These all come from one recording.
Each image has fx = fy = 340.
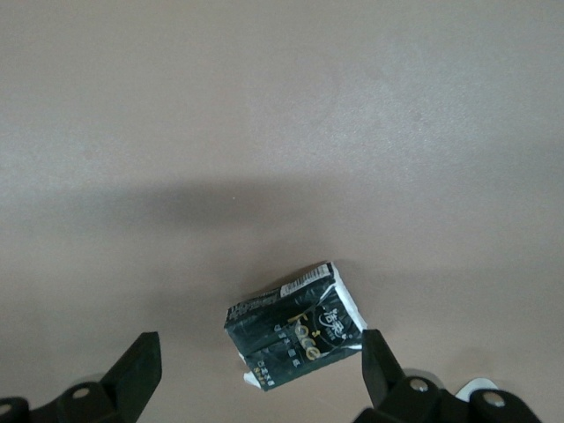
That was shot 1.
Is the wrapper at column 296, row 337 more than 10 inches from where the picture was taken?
No.
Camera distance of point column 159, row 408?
9.4 inches, roughly.
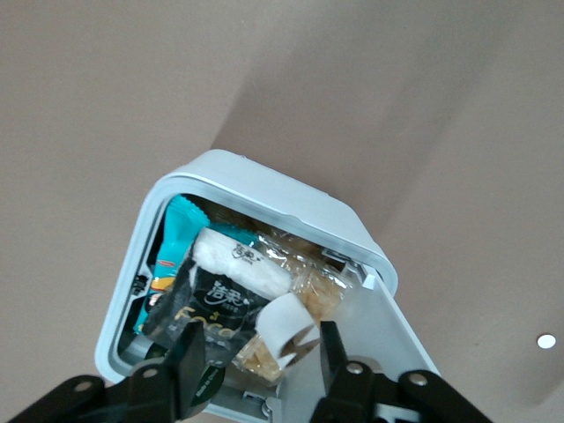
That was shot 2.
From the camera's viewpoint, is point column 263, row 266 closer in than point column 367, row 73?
Yes.
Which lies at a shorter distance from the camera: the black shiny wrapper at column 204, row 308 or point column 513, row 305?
The black shiny wrapper at column 204, row 308 is nearer the lens.
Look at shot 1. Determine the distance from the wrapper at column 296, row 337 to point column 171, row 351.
3.8 inches or so.
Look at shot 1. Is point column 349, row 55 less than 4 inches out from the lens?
No.
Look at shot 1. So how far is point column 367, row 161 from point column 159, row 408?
8.7 inches or so.
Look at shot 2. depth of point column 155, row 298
Point column 155, row 298 sits about 8.1 inches away.
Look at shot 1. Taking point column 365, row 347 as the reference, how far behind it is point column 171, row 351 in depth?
By about 3.7 inches.
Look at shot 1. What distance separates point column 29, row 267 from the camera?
It's 9.1 inches away.
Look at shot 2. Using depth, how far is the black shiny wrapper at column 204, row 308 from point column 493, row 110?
Looks like 10.6 inches.
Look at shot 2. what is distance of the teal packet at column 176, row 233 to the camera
Its depth is about 7.3 inches.
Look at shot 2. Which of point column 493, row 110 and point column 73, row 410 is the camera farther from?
Point column 493, row 110 is deeper.
